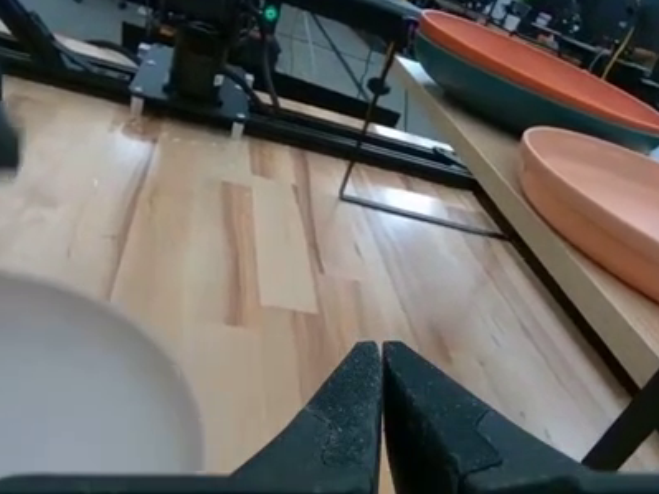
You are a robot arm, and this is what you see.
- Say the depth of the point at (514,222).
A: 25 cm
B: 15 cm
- A
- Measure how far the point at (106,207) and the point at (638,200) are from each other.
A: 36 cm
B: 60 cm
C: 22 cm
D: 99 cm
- A
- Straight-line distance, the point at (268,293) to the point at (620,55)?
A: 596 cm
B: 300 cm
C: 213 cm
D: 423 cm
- D
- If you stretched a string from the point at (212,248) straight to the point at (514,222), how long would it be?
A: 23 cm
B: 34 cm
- A
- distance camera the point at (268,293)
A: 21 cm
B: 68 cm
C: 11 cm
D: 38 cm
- D
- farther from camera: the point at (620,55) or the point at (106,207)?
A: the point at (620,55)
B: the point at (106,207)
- A
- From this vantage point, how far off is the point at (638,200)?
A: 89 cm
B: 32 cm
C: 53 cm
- B
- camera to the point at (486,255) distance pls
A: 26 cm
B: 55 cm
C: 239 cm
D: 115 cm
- B
